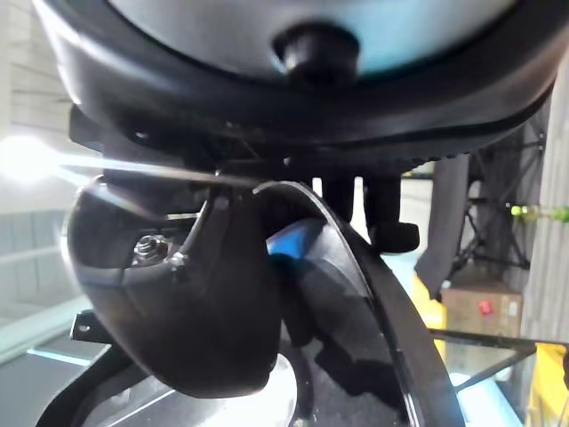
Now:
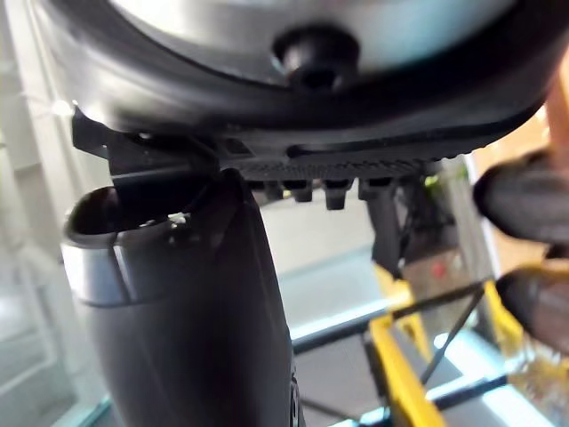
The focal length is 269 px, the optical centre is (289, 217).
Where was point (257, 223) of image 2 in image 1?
moved
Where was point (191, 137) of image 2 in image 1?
on the gripper
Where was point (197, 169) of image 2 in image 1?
moved
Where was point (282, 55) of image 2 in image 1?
on the gripper
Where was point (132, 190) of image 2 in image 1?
moved
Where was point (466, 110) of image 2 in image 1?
on the gripper
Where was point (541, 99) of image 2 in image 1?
on the gripper
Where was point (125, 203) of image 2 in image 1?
moved
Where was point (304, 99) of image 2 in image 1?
on the gripper
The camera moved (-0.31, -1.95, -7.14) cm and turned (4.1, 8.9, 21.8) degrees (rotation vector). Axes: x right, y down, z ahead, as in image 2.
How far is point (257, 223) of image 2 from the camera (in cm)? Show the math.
In image 1: it moved, so can't triangulate
Depth by eye ≈ 6.9 cm
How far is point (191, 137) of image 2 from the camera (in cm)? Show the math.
In image 1: it moves with the camera, so can't triangulate
Depth by eye ≈ 6.1 cm
